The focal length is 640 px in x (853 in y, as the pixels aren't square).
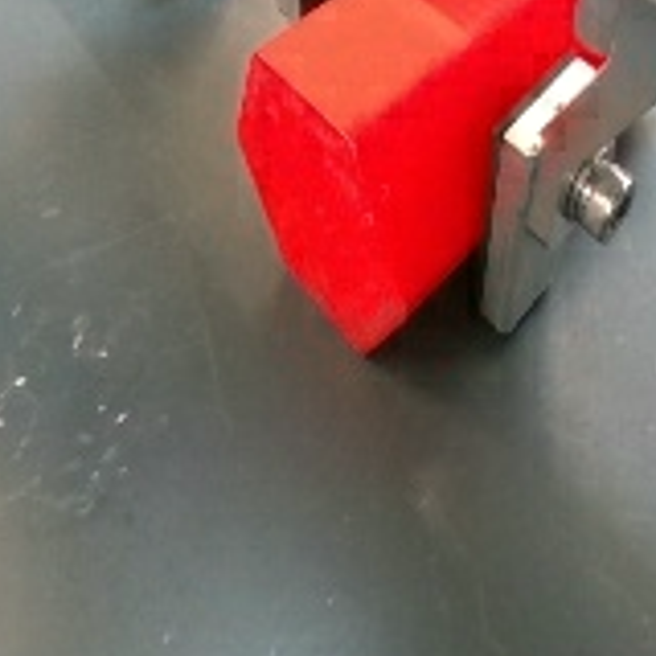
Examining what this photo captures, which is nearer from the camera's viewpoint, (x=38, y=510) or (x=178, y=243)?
(x=38, y=510)

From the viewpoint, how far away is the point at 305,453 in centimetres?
12.7

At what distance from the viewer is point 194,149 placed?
0.170 m

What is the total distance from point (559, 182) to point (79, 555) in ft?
0.336

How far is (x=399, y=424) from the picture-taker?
12.8 cm

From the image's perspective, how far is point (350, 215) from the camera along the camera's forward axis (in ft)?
0.394

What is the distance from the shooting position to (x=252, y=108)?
12.9 centimetres

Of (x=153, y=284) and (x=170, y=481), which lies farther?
(x=153, y=284)

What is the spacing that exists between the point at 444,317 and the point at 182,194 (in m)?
0.070

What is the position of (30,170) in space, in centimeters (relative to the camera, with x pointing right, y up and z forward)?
(-7.6, 3.1, 17.1)

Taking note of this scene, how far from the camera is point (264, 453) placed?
0.128 m

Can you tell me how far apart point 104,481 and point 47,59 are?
11.0 centimetres

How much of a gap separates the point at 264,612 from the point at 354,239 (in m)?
0.054

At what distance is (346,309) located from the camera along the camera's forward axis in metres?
0.132

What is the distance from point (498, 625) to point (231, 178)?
0.102m

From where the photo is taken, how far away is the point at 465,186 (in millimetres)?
127

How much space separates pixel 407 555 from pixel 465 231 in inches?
1.98

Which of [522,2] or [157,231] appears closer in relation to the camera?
[522,2]

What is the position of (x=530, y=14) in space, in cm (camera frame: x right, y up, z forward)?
(4.1, 4.7, 12.5)

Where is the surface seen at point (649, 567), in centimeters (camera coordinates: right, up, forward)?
(5.8, -3.3, 11.0)

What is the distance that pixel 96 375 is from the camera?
14.0 cm
